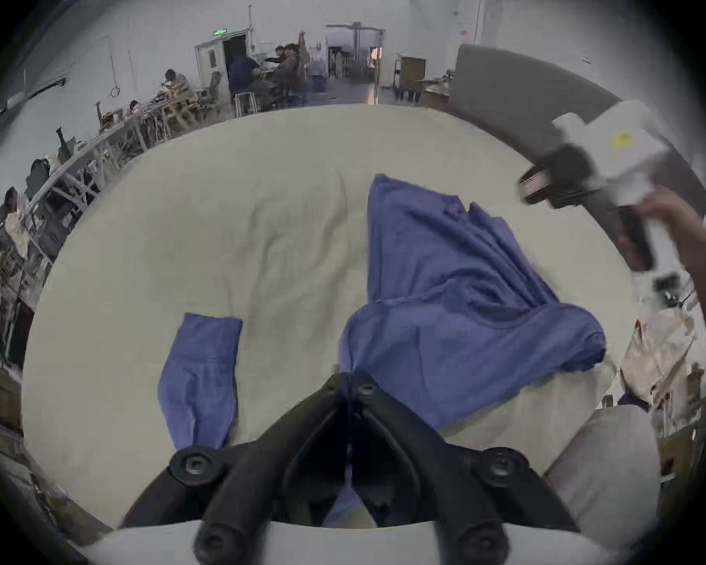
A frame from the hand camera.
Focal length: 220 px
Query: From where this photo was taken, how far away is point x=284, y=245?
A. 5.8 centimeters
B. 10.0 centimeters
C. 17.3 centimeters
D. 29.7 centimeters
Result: D.
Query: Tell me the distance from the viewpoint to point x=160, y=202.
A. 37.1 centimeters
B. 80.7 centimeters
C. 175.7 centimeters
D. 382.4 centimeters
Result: A.
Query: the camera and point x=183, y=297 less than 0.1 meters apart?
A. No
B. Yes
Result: A.
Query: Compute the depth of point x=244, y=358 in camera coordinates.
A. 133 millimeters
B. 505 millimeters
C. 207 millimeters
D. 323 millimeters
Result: C.
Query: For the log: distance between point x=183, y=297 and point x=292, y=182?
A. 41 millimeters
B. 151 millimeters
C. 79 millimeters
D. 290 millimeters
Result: D.
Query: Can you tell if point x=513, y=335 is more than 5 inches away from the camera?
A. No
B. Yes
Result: B.
